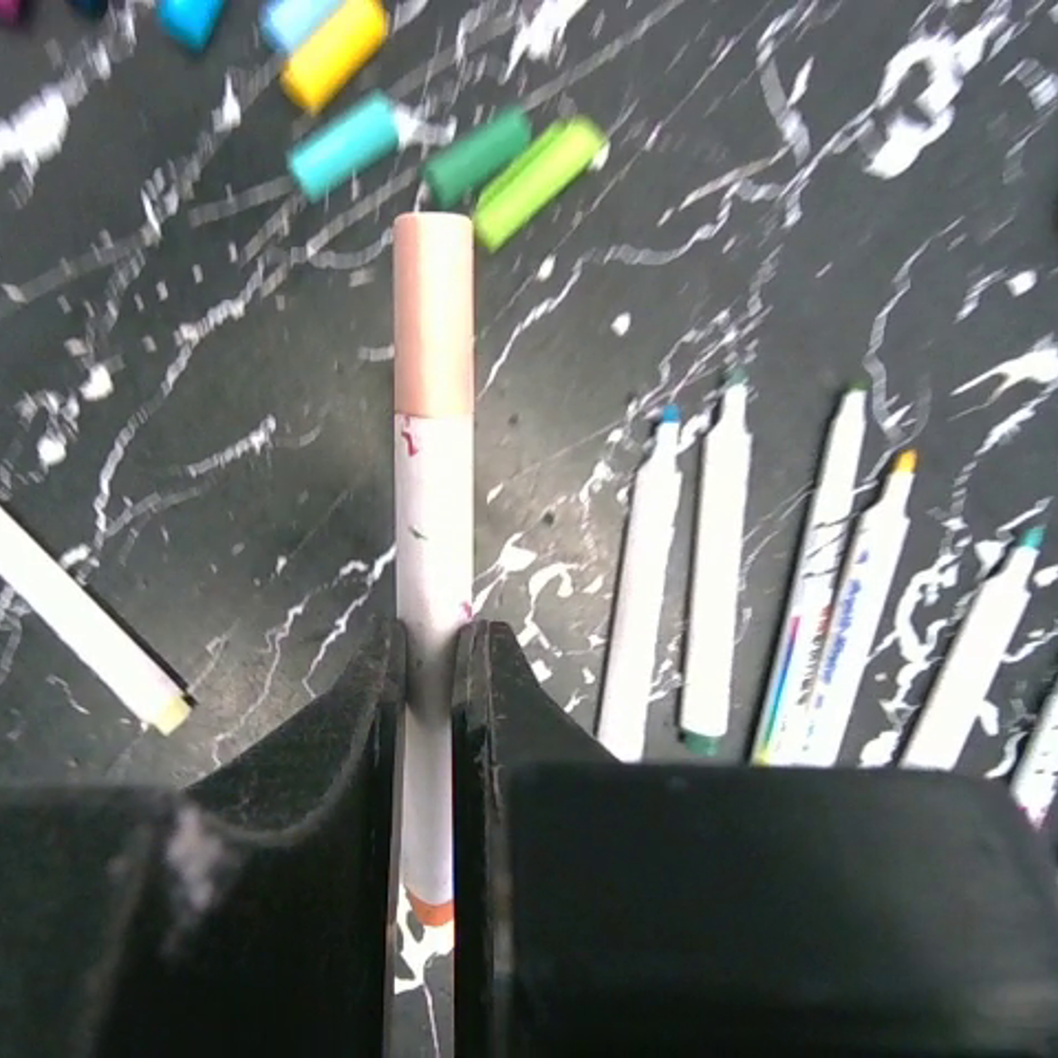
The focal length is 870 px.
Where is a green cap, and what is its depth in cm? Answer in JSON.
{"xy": [479, 155], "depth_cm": 23.3}
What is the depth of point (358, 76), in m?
0.237
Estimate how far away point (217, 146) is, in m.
0.235
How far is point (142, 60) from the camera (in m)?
0.231
